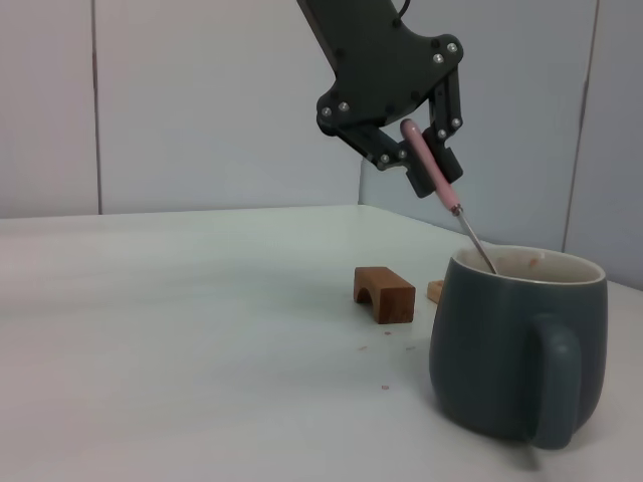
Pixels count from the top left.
- Give the pixel coordinates of a pink spoon. It may not be in the frame, in which case answer "none".
- (426, 160)
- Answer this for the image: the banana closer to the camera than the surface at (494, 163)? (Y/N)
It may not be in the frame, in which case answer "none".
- none
